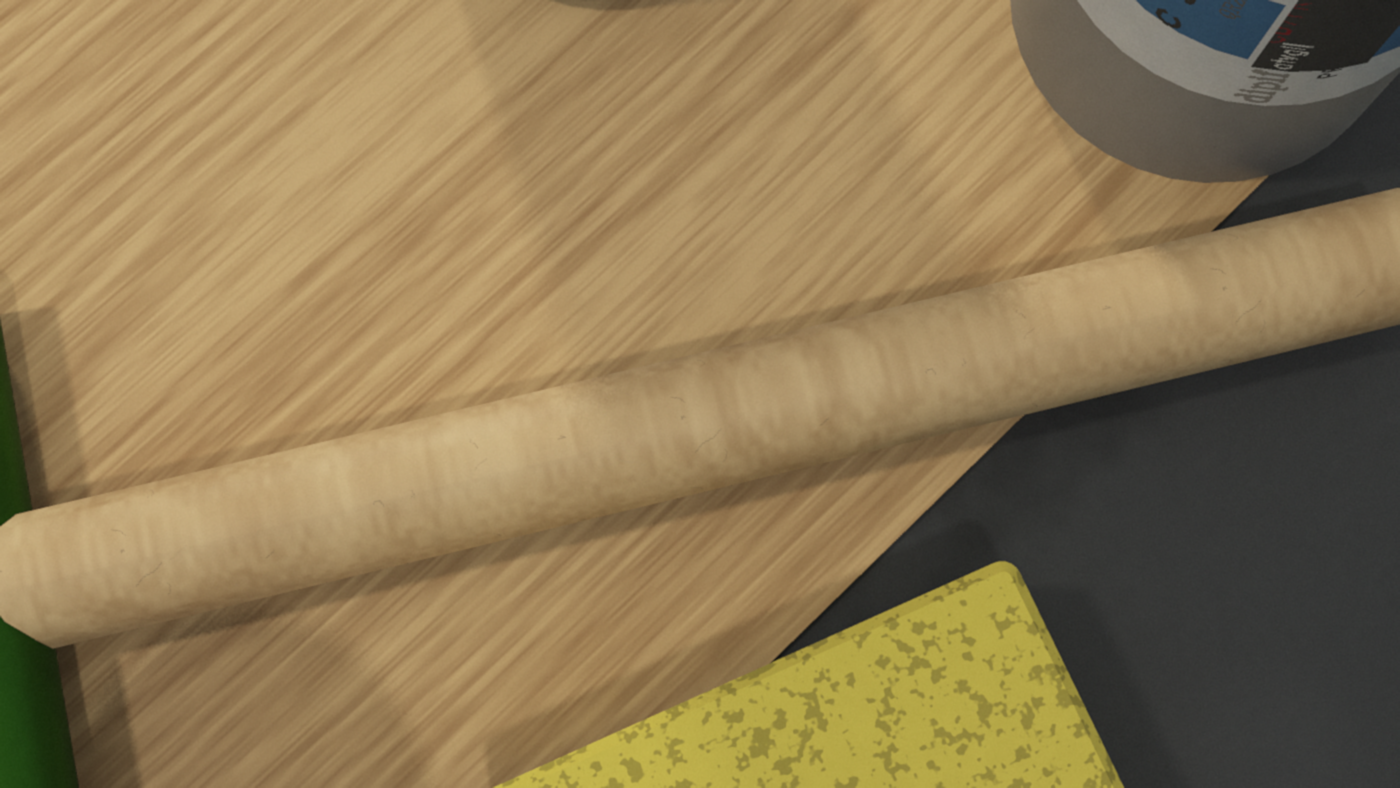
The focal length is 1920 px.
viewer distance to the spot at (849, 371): 34 cm
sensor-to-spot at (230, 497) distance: 33 cm
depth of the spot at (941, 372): 34 cm
